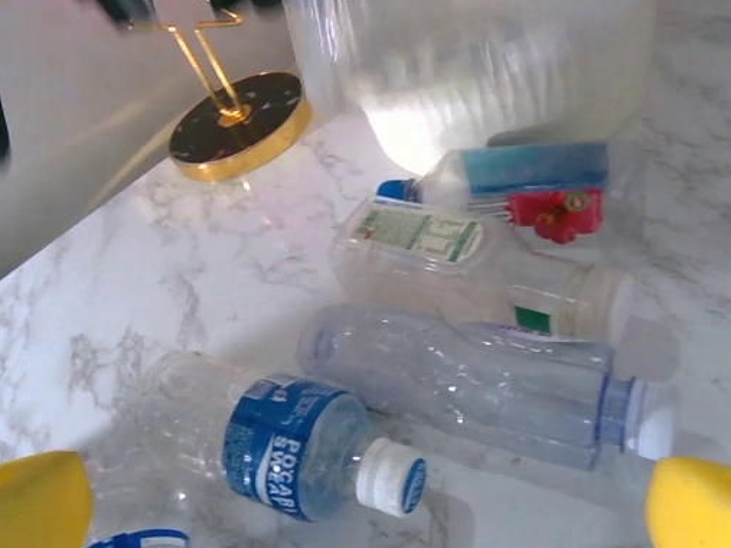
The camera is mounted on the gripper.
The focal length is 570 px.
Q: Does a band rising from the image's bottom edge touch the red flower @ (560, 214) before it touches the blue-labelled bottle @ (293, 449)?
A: no
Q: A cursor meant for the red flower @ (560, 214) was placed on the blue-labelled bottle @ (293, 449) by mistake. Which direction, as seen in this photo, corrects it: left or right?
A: right
